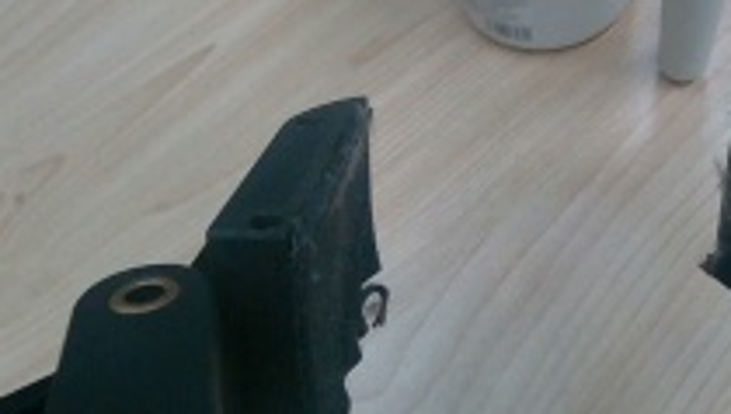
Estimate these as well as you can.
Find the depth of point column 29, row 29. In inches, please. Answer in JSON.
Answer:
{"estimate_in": 13.9}
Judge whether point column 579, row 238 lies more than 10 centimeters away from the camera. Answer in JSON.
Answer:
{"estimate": true}
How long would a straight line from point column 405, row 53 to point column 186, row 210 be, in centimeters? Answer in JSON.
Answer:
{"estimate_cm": 9.9}
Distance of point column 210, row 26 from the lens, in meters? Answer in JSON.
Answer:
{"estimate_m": 0.325}
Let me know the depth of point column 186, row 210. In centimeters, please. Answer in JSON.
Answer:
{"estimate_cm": 28.5}
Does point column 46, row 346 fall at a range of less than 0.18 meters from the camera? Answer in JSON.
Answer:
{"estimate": false}
